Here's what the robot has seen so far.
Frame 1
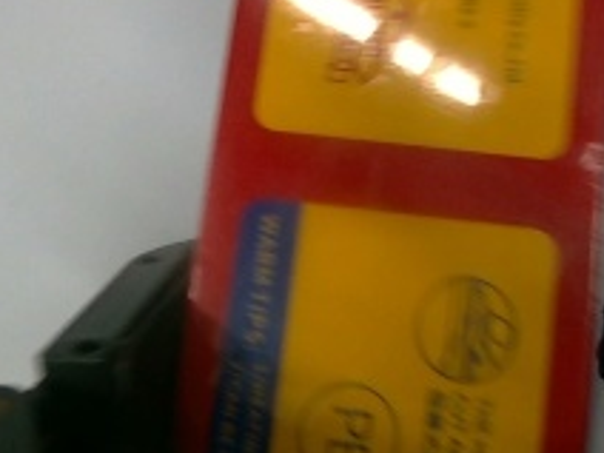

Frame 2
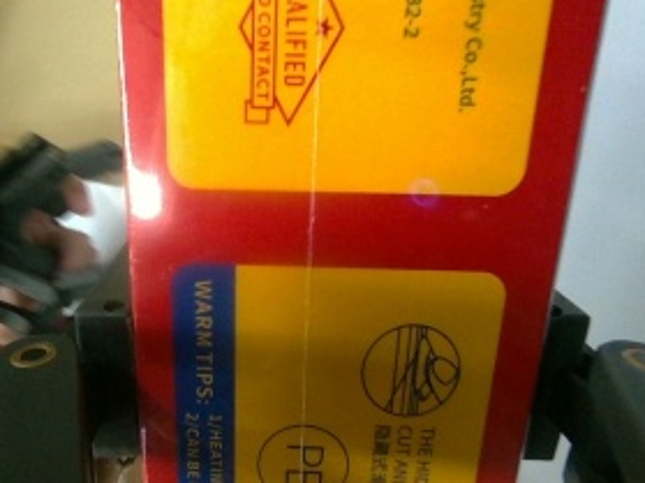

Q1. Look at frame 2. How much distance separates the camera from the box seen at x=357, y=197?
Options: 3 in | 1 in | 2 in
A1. 3 in

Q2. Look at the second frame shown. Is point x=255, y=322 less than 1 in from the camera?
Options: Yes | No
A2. No

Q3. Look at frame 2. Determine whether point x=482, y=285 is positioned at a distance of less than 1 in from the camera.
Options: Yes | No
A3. No

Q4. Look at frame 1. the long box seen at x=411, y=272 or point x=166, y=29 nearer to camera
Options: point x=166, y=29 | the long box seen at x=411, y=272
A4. the long box seen at x=411, y=272

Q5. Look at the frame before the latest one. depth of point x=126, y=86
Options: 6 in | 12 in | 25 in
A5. 6 in

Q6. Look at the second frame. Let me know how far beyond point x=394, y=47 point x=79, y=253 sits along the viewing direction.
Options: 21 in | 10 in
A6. 10 in

